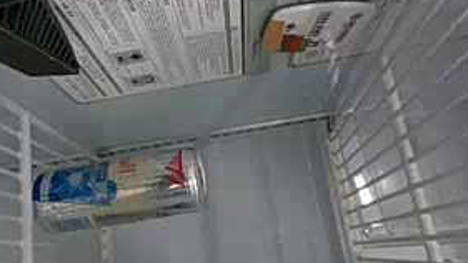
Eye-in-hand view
Please work out how wide the can at (129,188) is. Use mm. Roughly is fine. Return JSON.
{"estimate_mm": 50}
From the image, estimate how long the can at (129,188) really is. Use mm. Roughly is fine. Return JSON.
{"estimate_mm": 131}
